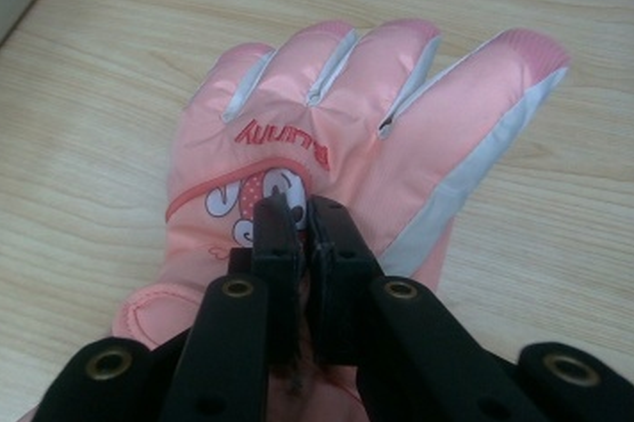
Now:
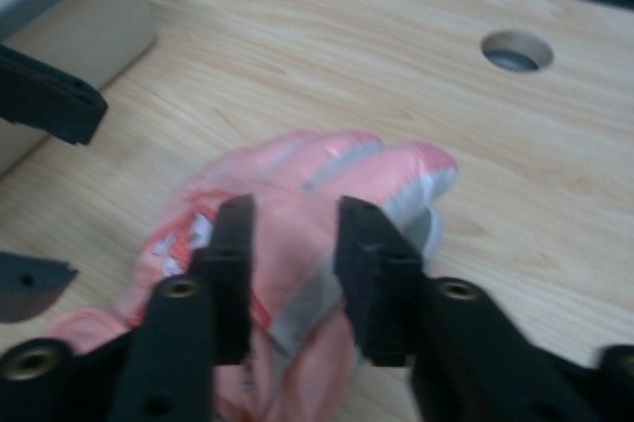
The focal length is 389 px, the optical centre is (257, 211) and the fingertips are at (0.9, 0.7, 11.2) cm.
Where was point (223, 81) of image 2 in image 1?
[151, 17]
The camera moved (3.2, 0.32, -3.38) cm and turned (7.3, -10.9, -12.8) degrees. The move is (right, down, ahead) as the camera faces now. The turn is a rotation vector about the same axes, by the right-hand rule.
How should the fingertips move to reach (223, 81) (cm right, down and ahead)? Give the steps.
Same point in image 1: (151, 17)
Lens distortion: small
With the camera's turn undone = (151, 17) rotated by (-7.3, 10.9, 12.8) degrees = (267, 70)
Disparity in x = 267 − 223 = 44 px
Pixels from centre = 267 − 257 = 10 px
Depth = (focal length × move right − pixels from centre × move ahead) ÷ disparity = (389 × 3.2 − 10 × (-3.38)) ÷ 44 = (1244.8 − (-33.8)) ÷ 44 = 1278.6 ÷ 44 = 29.1 cm
Right of the camera = (x − centre x) × depth ÷ focal length = (223 − 257) × 29.1 ÷ 389 = -2.5 cm
Down from the camera = (y − centre y) × depth ÷ focal length = (81 − 211) × 29.1 ÷ 389 = -9.7 cm
From the fingertips = (right, down, depth) − fingertips = (-2.5, -9.7, 29.1) − (0.9, 0.7, 11.2) = (-3.4, -10.4, 17.9) cm
Would the fingertips close on that exact spot? no
